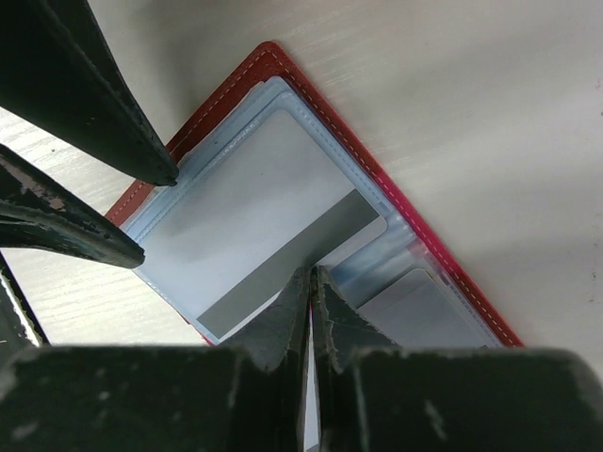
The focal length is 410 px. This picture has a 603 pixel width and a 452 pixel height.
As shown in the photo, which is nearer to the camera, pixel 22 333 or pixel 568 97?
pixel 568 97

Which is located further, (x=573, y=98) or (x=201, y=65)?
(x=201, y=65)

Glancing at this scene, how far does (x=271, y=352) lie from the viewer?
74 millimetres

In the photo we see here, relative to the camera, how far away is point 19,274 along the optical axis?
197 mm

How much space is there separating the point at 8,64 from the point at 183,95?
0.056 metres

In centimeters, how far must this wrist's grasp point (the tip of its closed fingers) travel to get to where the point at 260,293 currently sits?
2.3

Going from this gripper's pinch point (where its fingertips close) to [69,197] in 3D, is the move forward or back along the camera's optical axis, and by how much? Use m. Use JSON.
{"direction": "back", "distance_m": 0.048}

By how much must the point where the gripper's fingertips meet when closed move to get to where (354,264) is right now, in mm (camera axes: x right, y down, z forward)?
(16, -4, -5)

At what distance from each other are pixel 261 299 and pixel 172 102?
0.082m

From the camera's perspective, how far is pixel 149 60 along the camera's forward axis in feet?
0.493

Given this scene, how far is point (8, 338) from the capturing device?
0.686 ft

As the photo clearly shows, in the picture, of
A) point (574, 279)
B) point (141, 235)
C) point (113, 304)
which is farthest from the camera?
point (113, 304)

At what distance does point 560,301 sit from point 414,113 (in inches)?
3.19

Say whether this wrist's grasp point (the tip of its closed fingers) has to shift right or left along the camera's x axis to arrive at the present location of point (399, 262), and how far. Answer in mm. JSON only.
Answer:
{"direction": "right", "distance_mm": 31}

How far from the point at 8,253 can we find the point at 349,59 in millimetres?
179

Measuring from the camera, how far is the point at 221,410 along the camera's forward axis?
3.1 cm

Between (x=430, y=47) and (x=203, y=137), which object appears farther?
(x=203, y=137)

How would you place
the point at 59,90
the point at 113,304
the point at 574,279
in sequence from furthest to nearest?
the point at 113,304 → the point at 574,279 → the point at 59,90

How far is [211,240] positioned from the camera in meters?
0.155

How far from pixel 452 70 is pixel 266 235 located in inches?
3.27

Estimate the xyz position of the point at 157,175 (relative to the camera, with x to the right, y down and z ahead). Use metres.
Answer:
(-0.048, -0.017, 0.138)

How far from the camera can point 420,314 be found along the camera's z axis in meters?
0.144

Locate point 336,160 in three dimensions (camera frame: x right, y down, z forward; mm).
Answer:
(12, -22, 134)

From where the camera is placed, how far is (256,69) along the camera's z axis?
139 millimetres

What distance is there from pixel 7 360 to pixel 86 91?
0.178 metres

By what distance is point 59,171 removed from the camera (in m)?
0.174

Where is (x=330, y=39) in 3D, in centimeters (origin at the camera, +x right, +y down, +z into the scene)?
(0.9, -6.1, 13.2)
